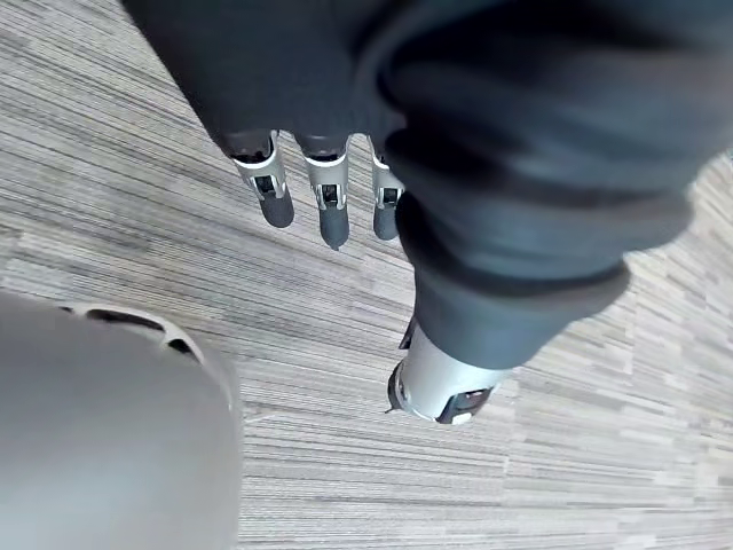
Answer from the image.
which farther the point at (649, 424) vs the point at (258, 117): the point at (649, 424)
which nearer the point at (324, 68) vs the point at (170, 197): the point at (324, 68)
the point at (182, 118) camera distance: 53.2 cm
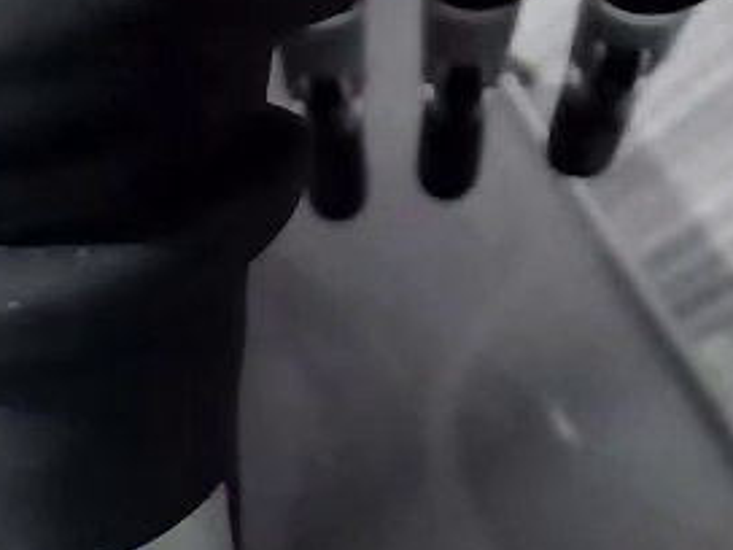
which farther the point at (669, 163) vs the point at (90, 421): the point at (669, 163)
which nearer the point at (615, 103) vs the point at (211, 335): the point at (211, 335)
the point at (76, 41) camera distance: 4.6 cm
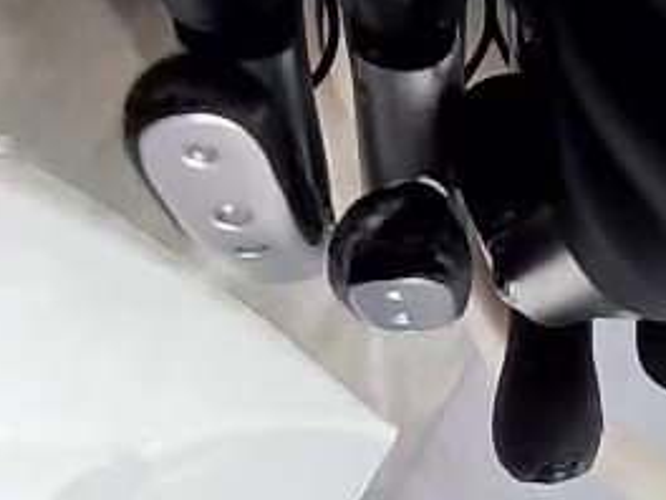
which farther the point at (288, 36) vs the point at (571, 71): the point at (288, 36)
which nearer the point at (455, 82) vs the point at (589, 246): the point at (589, 246)
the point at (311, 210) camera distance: 10.7 cm
